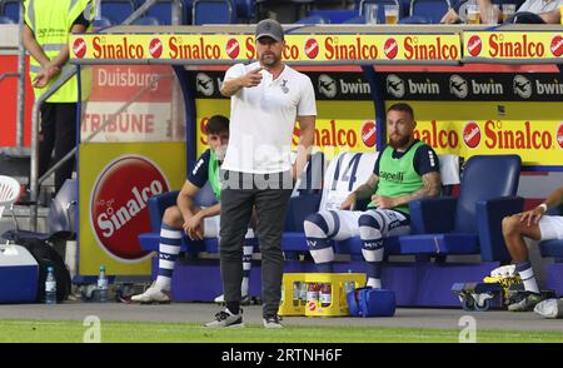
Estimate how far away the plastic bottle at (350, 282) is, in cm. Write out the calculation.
Edges: (349, 268), (350, 291)
Actual size ≈ 18.2 cm
Size in pixels = √((350 − 349)² + (291 − 268)²) = 23 px
Focal length ≈ 2070 px
Depth = focal length × actual size ÷ size in pixels = 2070 × 18.2 ÷ 23 = 1638.0 cm
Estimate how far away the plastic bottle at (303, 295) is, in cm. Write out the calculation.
Edges: (304, 281), (304, 306)
Actual size ≈ 19.7 cm
Size in pixels = 306 − 281 = 25 px
Depth = focal length × actual size ÷ size in pixels = 2070 × 19.7 ÷ 25 = 1631.2 cm
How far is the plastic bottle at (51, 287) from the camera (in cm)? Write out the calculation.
Edges: (50, 266), (50, 304)
Actual size ≈ 32.1 cm
Size in pixels = 304 − 266 = 38 px
Depth = focal length × actual size ÷ size in pixels = 2070 × 32.1 ÷ 38 = 1748.6 cm
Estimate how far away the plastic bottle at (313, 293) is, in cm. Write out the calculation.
Edges: (312, 282), (312, 301)
Actual size ≈ 14.7 cm
Size in pixels = 301 − 282 = 19 px
Depth = focal length × actual size ÷ size in pixels = 2070 × 14.7 ÷ 19 = 1601.5 cm
